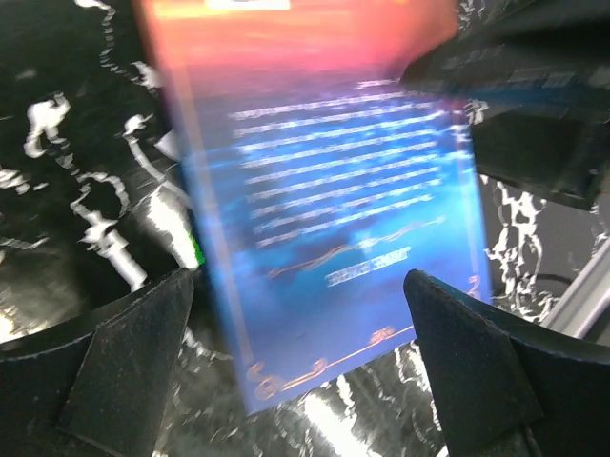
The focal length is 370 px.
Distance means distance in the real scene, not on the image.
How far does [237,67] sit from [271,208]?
57mm

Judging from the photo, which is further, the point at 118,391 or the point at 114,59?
the point at 114,59

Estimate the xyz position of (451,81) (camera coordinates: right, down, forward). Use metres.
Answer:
(0.059, -0.062, 0.151)

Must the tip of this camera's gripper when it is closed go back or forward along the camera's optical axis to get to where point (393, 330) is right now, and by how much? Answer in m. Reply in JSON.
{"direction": "forward", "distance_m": 0.033}

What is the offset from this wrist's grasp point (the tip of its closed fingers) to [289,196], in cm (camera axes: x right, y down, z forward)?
(-0.5, -3.4, 0.5)

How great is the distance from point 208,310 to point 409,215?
0.105m

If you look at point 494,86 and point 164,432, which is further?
point 164,432

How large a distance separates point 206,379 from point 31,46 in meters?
0.151

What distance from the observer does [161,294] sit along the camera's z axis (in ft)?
0.377

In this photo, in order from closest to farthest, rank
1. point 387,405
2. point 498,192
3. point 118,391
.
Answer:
point 118,391 < point 387,405 < point 498,192

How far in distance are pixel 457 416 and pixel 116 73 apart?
6.61 inches

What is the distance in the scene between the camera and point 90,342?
7.7 cm

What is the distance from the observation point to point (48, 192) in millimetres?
138

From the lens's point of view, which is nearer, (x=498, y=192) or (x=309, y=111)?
(x=309, y=111)

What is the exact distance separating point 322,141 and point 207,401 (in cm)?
13.1

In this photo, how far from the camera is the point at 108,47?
142mm

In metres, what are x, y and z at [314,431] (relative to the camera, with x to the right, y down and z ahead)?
(0.004, 0.110, 0.203)

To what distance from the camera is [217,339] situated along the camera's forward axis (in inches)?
6.81

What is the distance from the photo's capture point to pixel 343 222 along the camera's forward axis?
0.163 metres

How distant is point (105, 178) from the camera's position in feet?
0.478

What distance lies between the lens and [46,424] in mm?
64

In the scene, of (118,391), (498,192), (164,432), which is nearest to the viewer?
(118,391)

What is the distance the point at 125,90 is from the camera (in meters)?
0.146

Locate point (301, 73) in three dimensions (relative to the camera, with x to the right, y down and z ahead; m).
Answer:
(-0.002, -0.065, 0.153)

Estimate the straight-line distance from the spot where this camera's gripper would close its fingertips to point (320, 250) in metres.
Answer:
0.018

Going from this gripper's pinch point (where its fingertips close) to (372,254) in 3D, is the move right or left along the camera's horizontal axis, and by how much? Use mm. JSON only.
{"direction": "right", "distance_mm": 32}

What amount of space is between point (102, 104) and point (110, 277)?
0.069 m
